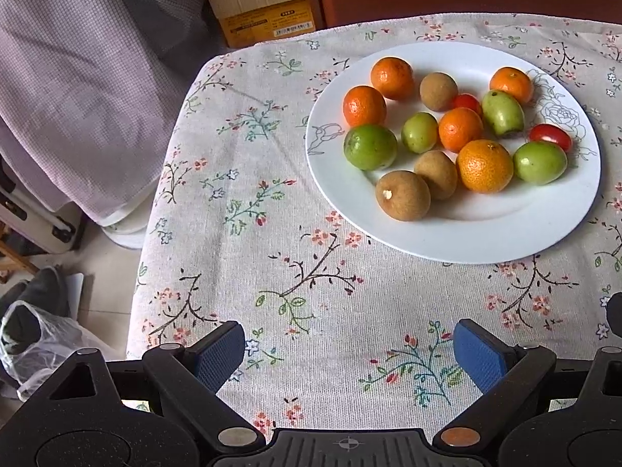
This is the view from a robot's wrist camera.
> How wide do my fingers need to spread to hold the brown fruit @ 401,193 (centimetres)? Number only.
3.0
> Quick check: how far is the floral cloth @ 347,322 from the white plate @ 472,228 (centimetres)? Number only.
8.9
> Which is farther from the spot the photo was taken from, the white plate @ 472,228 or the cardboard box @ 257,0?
cardboard box
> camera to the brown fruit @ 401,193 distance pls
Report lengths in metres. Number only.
0.199
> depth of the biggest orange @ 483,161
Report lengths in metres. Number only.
0.207
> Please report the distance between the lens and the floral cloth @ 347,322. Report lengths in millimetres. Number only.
203
